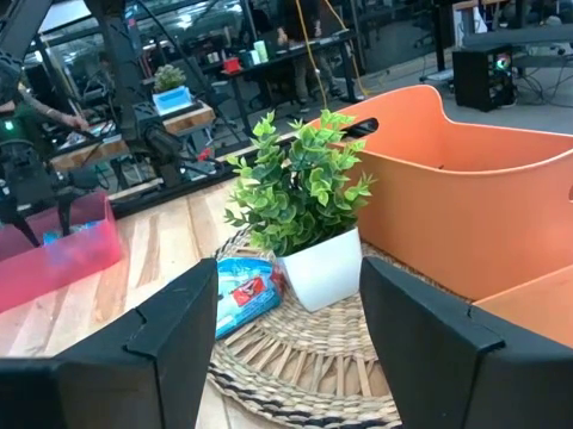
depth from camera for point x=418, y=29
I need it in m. 5.05 meters.
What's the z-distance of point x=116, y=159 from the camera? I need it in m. 1.66 meters.
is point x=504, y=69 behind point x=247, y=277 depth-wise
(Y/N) Y.
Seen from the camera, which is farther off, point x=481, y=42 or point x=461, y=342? Point x=481, y=42.
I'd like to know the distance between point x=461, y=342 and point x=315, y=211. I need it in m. 0.23 meters.
